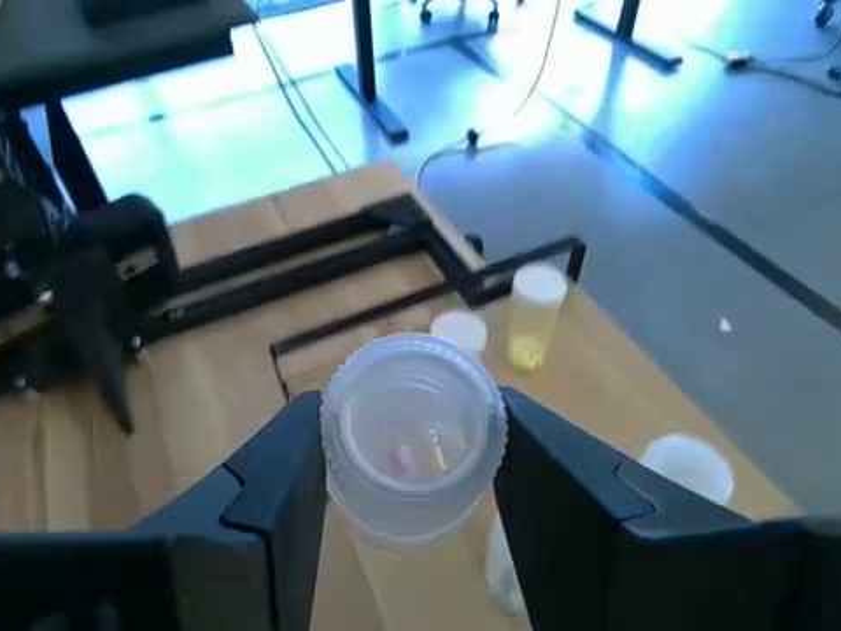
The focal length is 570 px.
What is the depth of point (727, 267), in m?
1.720
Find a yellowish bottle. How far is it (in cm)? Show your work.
Position in the image: (538, 281)
Edges: (510, 313), (555, 320)
Size in pixels = sqrt((555 - 510)^2 + (320 - 313)^2) = 46 px
Physical size: about 2.3 cm
Depth = focal length * physical size / size in pixels = 570 * 2.3 / 46 = 28.5 cm
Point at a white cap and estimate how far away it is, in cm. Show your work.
Position in the image: (459, 326)
Edges: (438, 317), (486, 339)
Size in pixels = sqrt((486 - 438)^2 + (339 - 317)^2) = 53 px
Physical size: about 2.5 cm
Depth = focal length * physical size / size in pixels = 570 * 2.5 / 53 = 26.9 cm
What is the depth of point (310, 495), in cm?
8.4
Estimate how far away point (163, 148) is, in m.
2.511
